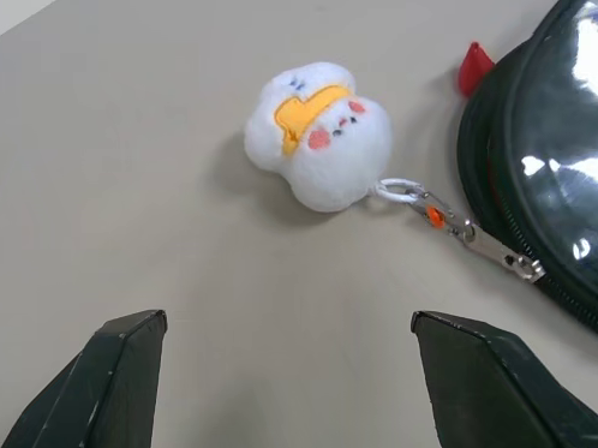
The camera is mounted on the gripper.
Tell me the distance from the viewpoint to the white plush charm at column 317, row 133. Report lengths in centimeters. Roughly 18.0 centimeters
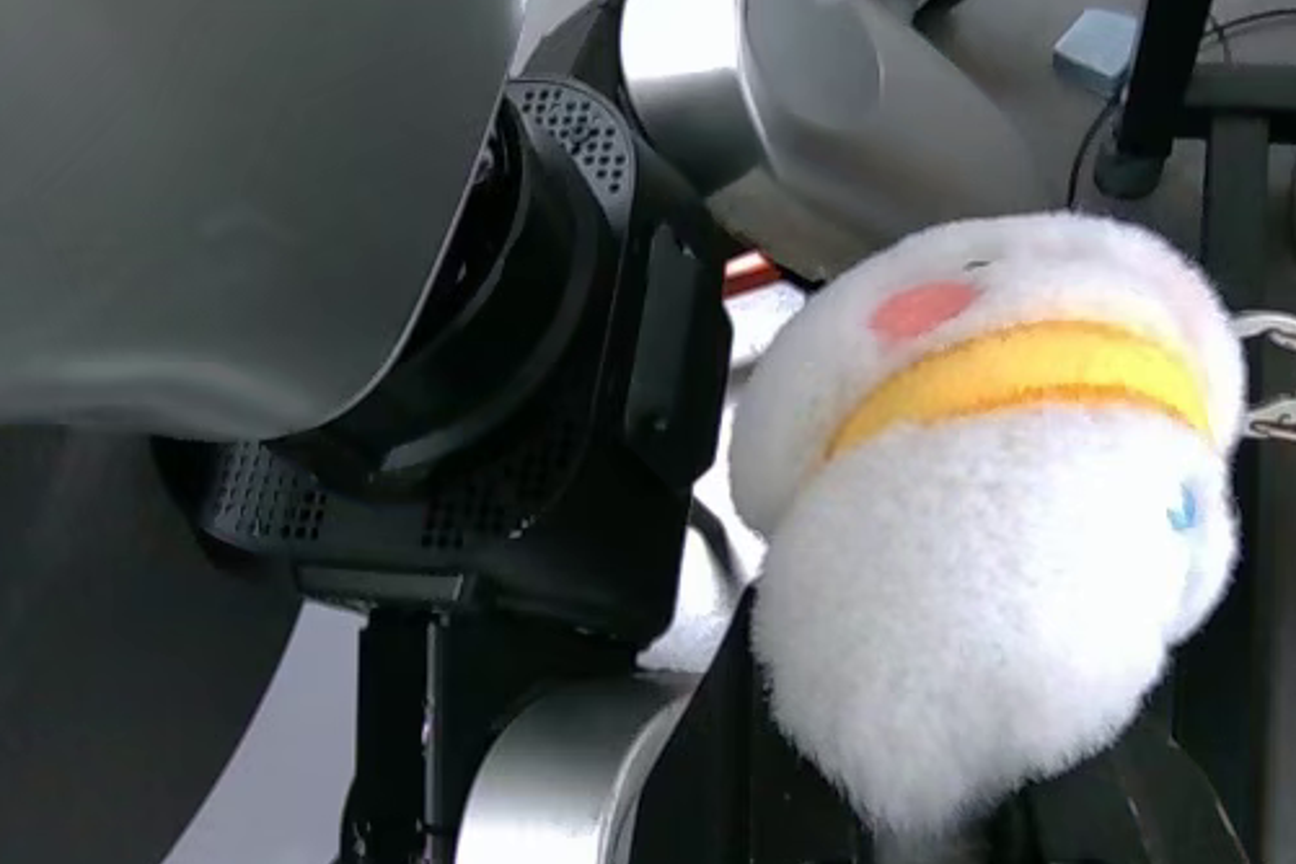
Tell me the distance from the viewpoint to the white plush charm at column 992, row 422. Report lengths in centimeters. Roughly 6.3 centimeters
